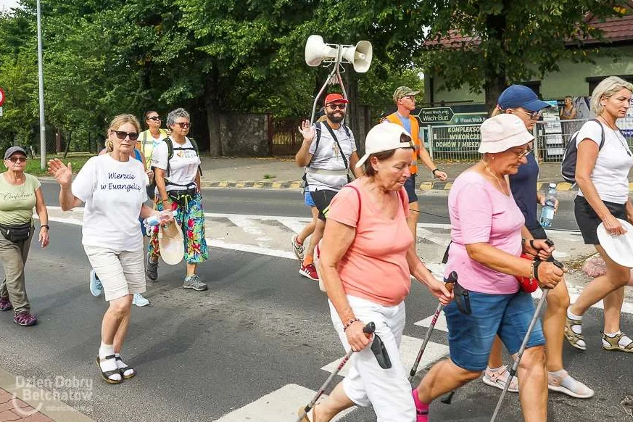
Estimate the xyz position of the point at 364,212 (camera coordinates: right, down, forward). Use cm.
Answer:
(23, 1, 311)

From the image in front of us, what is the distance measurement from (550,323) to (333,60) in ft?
16.5

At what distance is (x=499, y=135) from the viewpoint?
10.9 ft

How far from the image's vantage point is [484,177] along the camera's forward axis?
3372 mm

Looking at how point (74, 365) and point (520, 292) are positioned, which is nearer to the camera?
point (520, 292)

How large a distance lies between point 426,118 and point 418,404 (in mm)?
20319

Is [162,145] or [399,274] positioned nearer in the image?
[399,274]

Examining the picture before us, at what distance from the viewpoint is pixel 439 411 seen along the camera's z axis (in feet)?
13.3

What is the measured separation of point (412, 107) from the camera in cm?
738

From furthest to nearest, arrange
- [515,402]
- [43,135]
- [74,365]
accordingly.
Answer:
[43,135], [74,365], [515,402]

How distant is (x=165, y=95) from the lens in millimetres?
27031

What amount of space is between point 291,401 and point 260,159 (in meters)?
24.1

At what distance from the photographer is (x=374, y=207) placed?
124 inches

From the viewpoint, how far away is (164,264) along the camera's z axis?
8542 millimetres

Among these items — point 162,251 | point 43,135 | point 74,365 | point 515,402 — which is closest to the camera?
point 515,402

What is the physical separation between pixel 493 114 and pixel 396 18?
15.5 m

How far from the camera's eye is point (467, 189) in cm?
333

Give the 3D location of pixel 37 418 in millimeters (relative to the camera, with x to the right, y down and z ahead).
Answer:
(-1719, 1279, 4076)

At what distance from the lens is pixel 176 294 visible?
7.12 metres

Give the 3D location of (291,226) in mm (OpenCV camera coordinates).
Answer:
(-419, 257, 10922)

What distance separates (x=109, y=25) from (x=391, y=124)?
1067 inches

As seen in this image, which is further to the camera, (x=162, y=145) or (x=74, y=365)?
(x=162, y=145)

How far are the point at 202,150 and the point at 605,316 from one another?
98.8 feet
